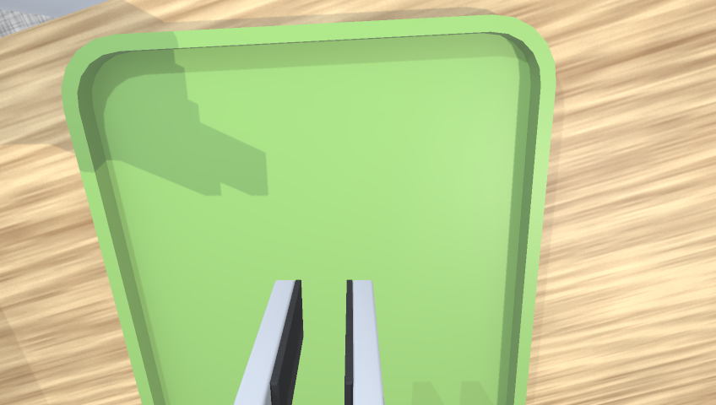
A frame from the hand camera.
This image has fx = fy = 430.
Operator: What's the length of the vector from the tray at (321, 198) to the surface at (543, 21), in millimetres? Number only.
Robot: 123
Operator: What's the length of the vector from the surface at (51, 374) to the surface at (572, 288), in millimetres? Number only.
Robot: 284
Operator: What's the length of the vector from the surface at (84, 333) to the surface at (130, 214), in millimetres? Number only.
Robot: 78
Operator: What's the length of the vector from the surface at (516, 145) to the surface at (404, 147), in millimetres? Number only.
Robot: 51
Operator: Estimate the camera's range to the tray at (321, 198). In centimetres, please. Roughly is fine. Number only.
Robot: 20
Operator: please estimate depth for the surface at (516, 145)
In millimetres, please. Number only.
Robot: 194
